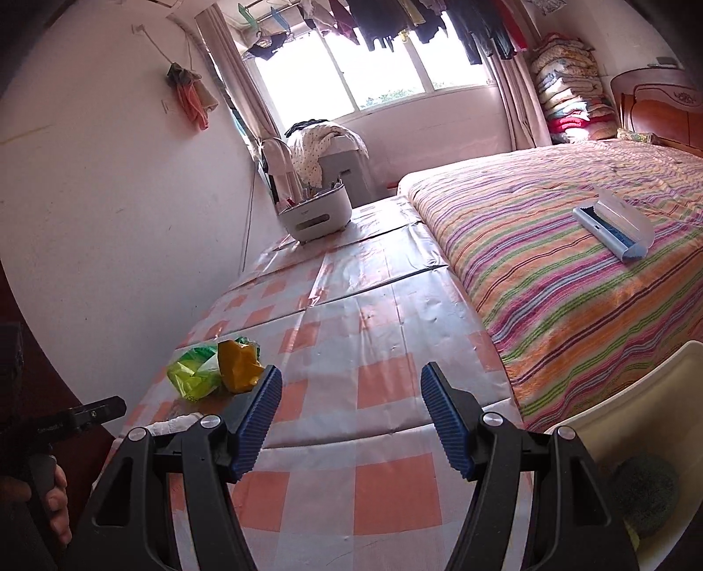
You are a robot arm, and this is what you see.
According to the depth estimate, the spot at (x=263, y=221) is 143 centimeters from the camera.
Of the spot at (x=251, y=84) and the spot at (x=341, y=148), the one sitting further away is the spot at (x=341, y=148).
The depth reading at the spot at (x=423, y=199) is 83 centimeters.
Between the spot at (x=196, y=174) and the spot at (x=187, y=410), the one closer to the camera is the spot at (x=187, y=410).
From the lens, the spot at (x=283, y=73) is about 193 centimeters away.
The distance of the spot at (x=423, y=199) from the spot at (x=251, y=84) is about 146 centimeters.
